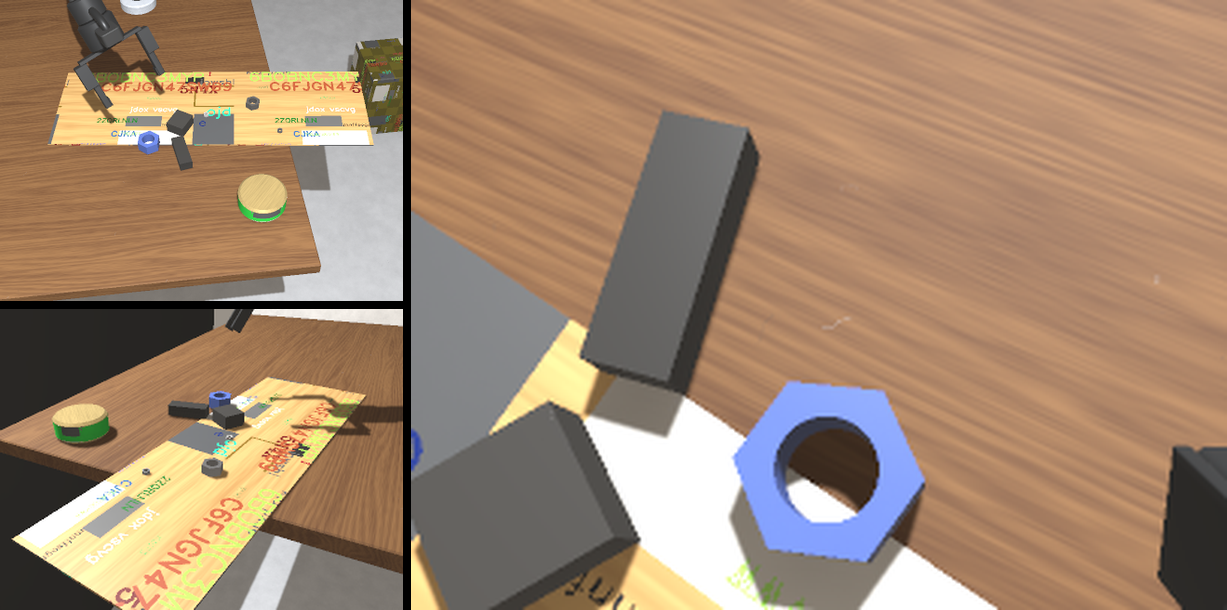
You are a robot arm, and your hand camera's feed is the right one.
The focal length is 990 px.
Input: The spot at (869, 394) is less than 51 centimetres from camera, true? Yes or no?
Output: yes
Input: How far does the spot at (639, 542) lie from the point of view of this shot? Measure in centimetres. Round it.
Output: 25
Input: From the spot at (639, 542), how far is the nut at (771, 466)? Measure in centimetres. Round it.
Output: 5
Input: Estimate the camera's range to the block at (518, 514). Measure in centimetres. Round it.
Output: 23
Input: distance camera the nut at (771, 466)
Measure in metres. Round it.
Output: 0.23
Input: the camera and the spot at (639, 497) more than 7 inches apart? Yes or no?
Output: yes
